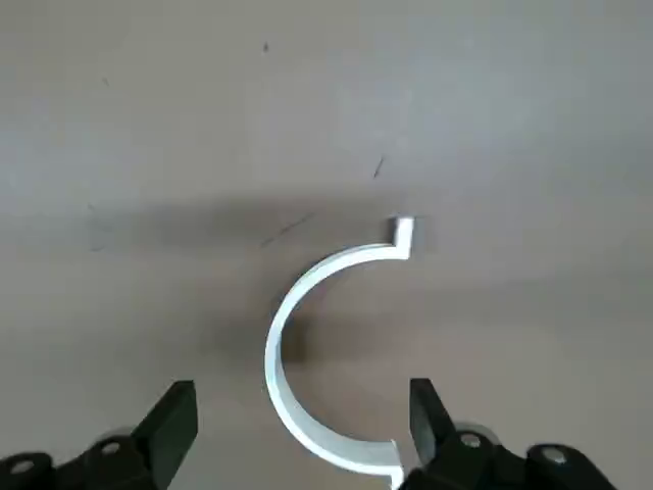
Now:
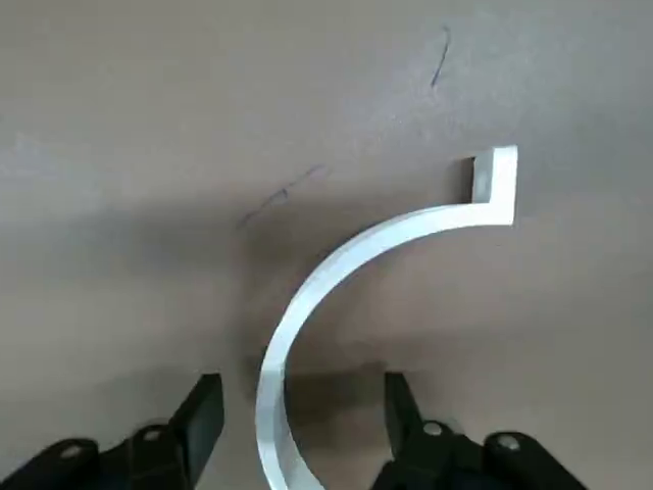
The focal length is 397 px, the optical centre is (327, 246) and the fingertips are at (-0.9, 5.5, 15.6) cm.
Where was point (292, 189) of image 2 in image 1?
[292, 227]
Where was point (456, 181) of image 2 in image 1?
[385, 230]
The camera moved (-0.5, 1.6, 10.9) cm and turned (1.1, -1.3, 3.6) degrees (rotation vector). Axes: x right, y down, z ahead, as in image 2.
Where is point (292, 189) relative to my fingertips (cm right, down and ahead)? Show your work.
Same point in image 1: (292, 227)
Lens distortion: small
Without the rotation = (292, 227) rotated by (-1.1, 1.3, -3.6) degrees = (300, 237)
Disparity in y = 237 − 189 = 48 px
Pixels from centre = 237 − 246 = -9 px
Depth = (focal length × move down − pixels from centre × move ahead) ÷ disparity = (397 × 1.6 − (-9) × 10.9) ÷ 48 = (635.2 − (-98.1)) ÷ 48 = 733.3 ÷ 48 = 15.3 cm
Right of the camera = (x − centre x) × depth ÷ focal length = (292 − 327) × 15.3 ÷ 397 = -1.3 cm
Down from the camera = (y − centre y) × depth ÷ focal length = (189 − 246) × 15.3 ÷ 397 = -2.2 cm
Offset = (right, down, depth) − fingertips = (-1.3, -2.2, 15.3) − (-0.9, 5.5, 15.6) = (-0.4, -7.7, -0.3) cm
Between the fingers? no
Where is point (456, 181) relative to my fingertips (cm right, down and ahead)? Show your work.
Same point in image 1: (385, 230)
Lens distortion: small
Without the rotation = (385, 230) rotated by (-1.1, 1.3, -3.6) degrees = (393, 234)
Disparity in x = 393 − 456 = -63 px
Pixels from centre = 393 − 327 = 66 px
Depth = (focal length × move right − pixels from centre × move ahead) ÷ disparity = (397 × (-0.5) − 66 × 10.9) ÷ (-63) = (-198.5 − 719.4) ÷ (-63) = -917.9 ÷ (-63) = 14.6 cm
Right of the camera = (x − centre x) × depth ÷ focal length = (456 − 327) × 14.6 ÷ 397 = 4.7 cm
Down from the camera = (y − centre y) × depth ÷ focal length = (181 − 246) × 14.6 ÷ 397 = -2.4 cm
Offset = (right, down, depth) − fingertips = (4.7, -2.4, 14.6) − (-0.9, 5.5, 15.6) = (5.6, -7.9, -1.0) cm
Between the fingers? no
